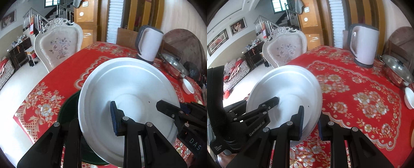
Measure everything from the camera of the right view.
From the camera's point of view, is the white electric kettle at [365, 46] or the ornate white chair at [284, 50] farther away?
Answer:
the ornate white chair
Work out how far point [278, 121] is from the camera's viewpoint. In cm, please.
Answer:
15.3 centimetres
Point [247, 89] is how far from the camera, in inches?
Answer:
67.6 inches
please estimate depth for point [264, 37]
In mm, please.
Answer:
2120 millimetres
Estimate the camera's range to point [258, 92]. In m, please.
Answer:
0.150 metres
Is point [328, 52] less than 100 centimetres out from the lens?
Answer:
yes
